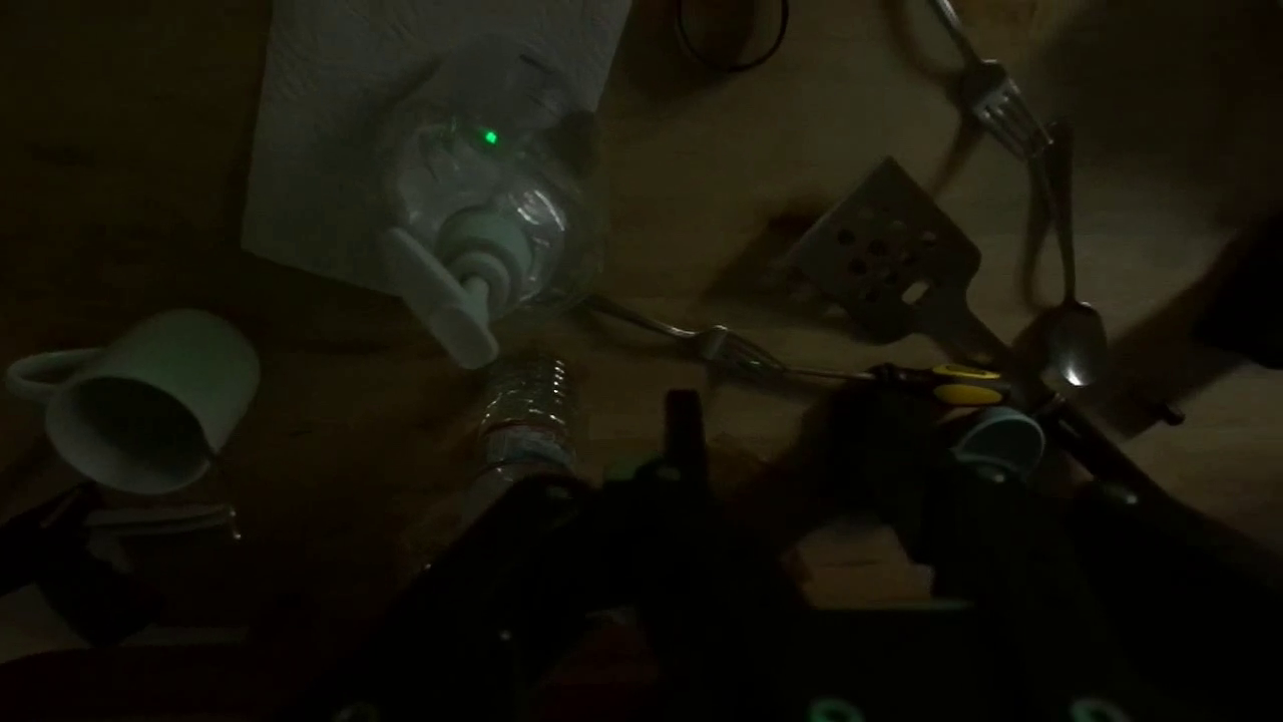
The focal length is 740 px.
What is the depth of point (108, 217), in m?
0.430
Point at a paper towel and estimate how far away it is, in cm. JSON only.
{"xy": [320, 151], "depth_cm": 41.7}
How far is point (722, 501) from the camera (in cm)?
58.9
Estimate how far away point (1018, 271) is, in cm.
51.0
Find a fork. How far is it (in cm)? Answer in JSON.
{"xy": [731, 349], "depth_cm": 51.6}
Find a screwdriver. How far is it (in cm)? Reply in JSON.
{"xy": [965, 383], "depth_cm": 52.6}
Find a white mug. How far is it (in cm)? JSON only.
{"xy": [206, 351], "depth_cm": 42.5}
